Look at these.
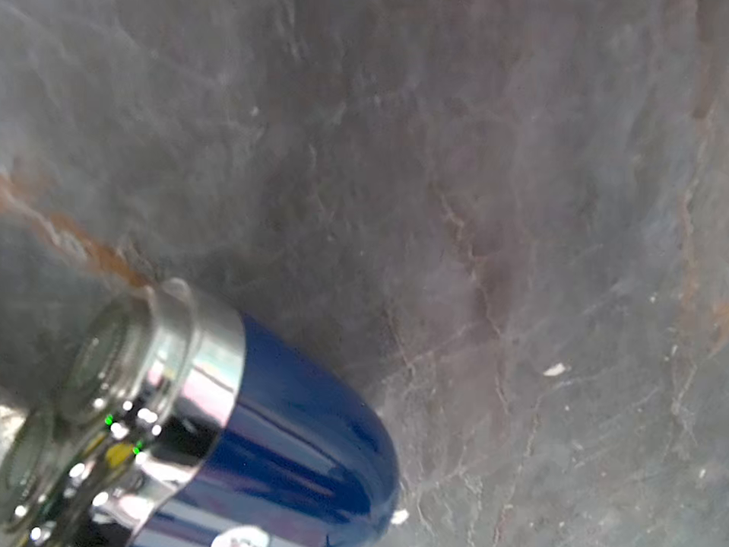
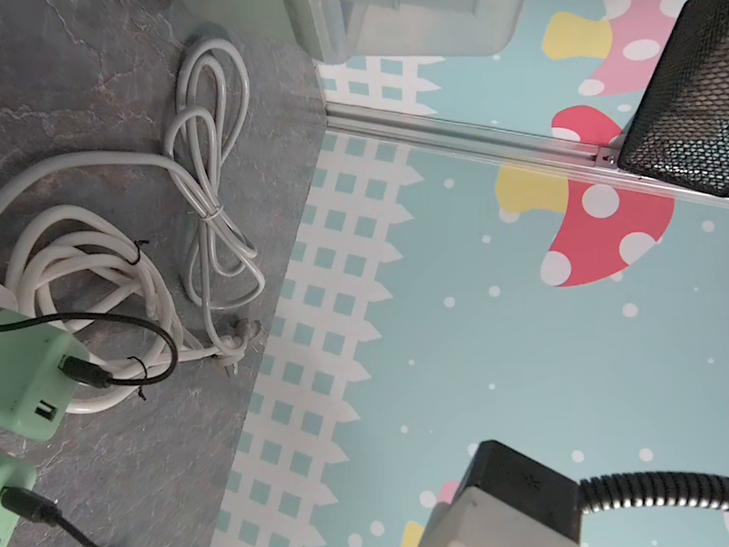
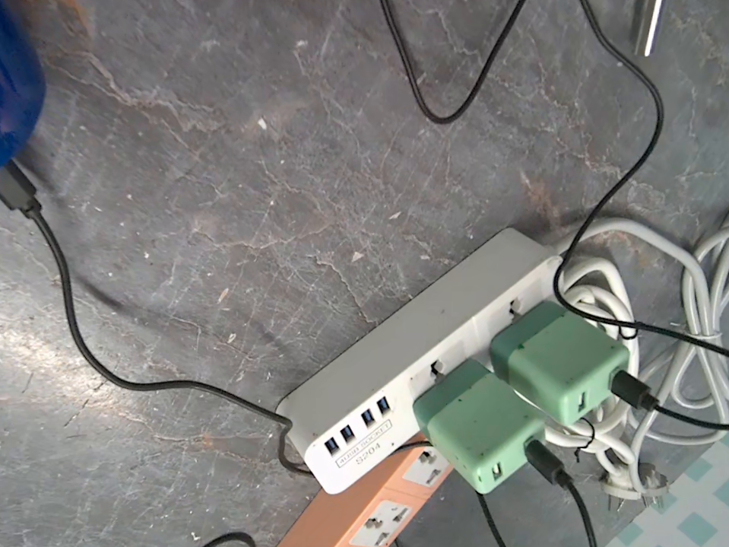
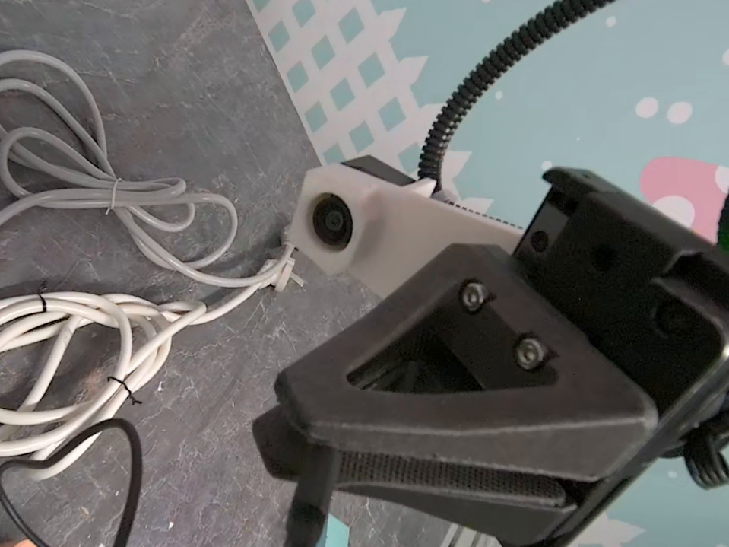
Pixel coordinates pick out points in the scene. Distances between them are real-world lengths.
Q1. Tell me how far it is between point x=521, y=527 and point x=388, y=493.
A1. About 0.038 metres.

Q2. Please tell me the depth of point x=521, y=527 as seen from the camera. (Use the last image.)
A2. About 0.135 metres.

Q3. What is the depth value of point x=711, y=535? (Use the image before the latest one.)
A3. About 0.724 metres.

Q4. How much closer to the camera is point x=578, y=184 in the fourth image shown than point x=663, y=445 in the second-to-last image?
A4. 0.461 metres.

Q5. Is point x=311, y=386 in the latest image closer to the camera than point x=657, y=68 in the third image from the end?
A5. Yes.

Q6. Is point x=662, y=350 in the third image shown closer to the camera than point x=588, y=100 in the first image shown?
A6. No.

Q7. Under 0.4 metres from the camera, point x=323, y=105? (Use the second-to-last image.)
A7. Yes.

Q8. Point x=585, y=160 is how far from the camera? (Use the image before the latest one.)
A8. About 0.304 metres.

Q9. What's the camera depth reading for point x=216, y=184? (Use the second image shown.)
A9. About 0.421 metres.

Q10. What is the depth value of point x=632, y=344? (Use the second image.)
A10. About 0.774 metres.

